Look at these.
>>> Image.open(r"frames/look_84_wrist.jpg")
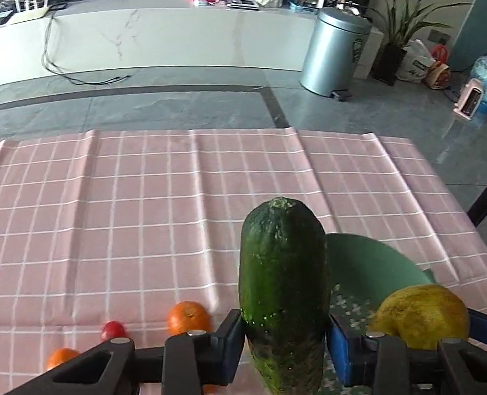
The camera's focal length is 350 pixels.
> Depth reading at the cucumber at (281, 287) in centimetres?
10.8cm
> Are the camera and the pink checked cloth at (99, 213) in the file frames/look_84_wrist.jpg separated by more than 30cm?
yes
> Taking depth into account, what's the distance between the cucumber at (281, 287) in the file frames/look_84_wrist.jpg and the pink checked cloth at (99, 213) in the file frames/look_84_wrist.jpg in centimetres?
37.7cm
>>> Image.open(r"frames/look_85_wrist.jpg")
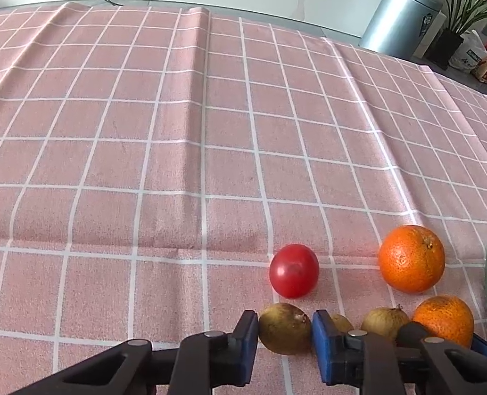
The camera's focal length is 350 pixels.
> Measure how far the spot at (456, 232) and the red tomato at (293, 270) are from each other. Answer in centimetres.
16.7cm
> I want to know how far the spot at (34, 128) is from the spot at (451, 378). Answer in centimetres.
27.5cm
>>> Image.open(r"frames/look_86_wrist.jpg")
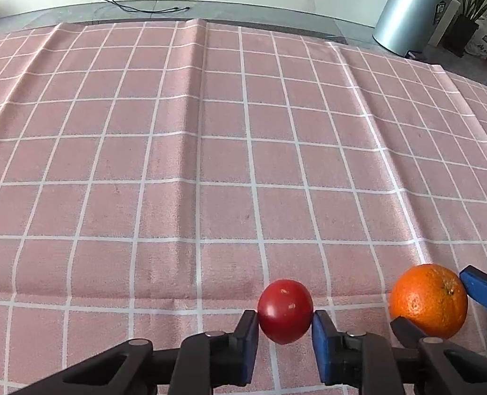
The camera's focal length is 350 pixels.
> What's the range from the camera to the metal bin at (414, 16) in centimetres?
118.4cm
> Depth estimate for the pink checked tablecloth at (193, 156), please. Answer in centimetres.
25.0cm
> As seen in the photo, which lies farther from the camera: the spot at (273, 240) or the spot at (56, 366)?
the spot at (273, 240)
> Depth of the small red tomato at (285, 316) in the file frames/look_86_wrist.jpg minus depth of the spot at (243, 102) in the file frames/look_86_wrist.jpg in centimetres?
-16.3cm
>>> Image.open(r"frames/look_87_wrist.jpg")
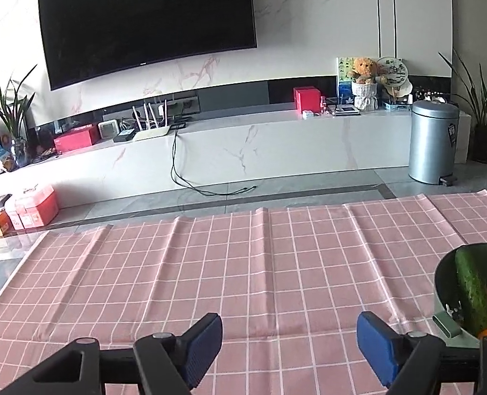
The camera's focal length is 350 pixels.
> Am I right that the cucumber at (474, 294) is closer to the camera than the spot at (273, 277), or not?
yes
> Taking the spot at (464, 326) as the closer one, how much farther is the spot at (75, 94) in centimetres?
156.3cm
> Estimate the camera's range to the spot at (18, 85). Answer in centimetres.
178.7cm
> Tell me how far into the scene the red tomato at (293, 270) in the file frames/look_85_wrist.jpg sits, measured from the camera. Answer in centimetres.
17.3cm
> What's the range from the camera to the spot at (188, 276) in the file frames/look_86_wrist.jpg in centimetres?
19.3cm
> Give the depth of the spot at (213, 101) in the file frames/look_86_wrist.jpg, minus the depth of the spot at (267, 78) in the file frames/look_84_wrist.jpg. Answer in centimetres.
-133.2cm
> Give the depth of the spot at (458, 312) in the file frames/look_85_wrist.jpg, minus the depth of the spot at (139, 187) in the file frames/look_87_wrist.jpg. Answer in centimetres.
-172.5cm
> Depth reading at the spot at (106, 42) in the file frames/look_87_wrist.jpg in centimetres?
166.9cm
